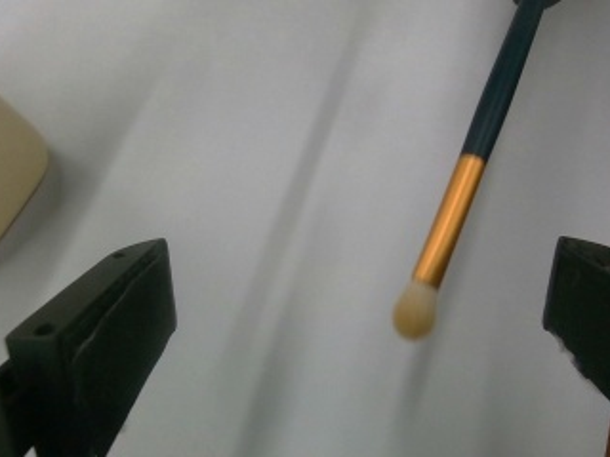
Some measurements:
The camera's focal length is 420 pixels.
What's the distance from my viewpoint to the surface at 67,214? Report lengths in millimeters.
194 millimeters.
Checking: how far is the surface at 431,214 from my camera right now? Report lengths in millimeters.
194 millimeters.
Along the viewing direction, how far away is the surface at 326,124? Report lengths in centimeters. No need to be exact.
21 centimeters.
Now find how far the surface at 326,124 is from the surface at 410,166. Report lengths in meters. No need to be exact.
0.05 meters.
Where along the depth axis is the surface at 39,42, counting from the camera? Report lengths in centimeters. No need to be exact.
22 centimeters.
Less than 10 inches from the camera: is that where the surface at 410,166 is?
Yep.
